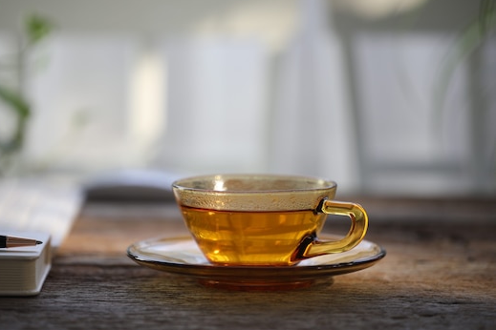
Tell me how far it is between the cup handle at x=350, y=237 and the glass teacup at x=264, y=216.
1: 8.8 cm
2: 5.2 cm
2: 5.2 cm
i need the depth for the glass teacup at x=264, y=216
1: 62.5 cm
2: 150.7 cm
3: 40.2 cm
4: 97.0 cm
1: 62.5 cm
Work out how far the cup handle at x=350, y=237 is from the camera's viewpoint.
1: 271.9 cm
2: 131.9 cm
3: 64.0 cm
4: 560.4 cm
3: 64.0 cm
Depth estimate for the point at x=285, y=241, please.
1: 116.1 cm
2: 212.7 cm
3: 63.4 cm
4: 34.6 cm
3: 63.4 cm
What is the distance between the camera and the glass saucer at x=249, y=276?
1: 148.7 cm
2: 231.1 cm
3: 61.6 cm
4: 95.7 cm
3: 61.6 cm
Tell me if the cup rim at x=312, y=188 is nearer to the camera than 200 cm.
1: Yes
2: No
1: Yes
